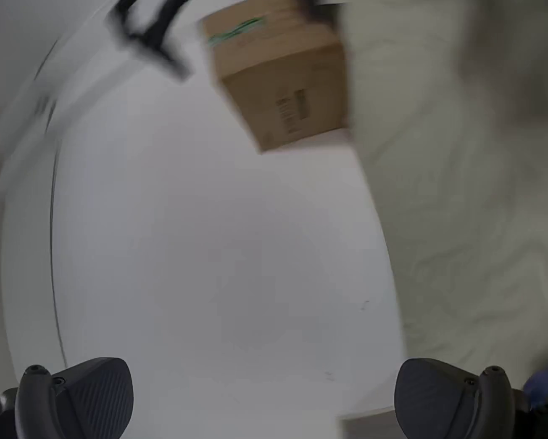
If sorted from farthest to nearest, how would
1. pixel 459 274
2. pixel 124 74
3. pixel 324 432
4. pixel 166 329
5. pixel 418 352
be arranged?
pixel 124 74 > pixel 166 329 > pixel 324 432 > pixel 418 352 > pixel 459 274

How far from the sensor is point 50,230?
1.640 metres

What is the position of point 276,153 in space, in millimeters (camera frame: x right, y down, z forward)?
(15, -371, 1323)

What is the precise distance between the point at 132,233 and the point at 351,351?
149.6cm

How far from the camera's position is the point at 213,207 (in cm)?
132.5

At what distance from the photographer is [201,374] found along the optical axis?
1129mm

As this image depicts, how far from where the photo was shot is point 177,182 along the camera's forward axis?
55.30 inches

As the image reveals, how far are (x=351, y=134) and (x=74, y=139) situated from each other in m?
2.512

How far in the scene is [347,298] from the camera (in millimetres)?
1089

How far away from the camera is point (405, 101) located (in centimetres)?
51.5

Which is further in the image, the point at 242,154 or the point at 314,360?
the point at 242,154

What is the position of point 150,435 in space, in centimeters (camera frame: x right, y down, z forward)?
(-89.0, 153.1, 107.8)

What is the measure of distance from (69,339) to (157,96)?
2.189 meters

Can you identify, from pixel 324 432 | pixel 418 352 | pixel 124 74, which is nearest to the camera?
pixel 418 352

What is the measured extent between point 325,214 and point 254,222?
37.4cm

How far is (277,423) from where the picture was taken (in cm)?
99.2

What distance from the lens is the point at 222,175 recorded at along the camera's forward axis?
135.5cm

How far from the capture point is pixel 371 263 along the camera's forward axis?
1.101 metres

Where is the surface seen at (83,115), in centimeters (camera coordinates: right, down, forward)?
(-195.3, -117.6, 184.1)

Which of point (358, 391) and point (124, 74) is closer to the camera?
point (358, 391)

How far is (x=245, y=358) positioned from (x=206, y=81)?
6.019 feet

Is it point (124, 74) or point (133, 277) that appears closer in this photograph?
point (133, 277)

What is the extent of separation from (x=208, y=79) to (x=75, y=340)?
2339mm
